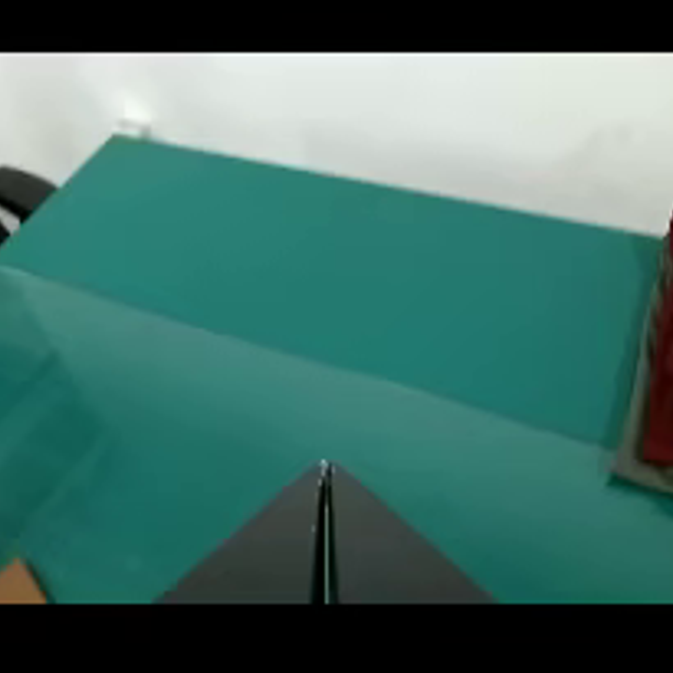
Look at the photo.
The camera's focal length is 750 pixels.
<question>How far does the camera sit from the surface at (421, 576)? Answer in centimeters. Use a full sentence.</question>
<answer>From the viewpoint of this photo, the surface at (421, 576) is 11.0 centimeters away.</answer>
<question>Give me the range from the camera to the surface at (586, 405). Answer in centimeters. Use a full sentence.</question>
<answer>From where the picture was taken, the surface at (586, 405) is about 73.3 centimeters away.</answer>
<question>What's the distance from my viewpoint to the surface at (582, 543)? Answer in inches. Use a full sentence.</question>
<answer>The camera is separated from the surface at (582, 543) by 25.3 inches.</answer>
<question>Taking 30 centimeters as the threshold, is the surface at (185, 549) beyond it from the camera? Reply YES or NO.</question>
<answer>YES</answer>
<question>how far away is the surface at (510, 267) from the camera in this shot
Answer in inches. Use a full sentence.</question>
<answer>The surface at (510, 267) lies at roughly 34.3 inches from the camera.</answer>
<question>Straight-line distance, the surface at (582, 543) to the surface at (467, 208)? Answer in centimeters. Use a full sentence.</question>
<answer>In the real scene, the surface at (582, 543) and the surface at (467, 208) are separated by 45.6 centimeters, point to point.</answer>
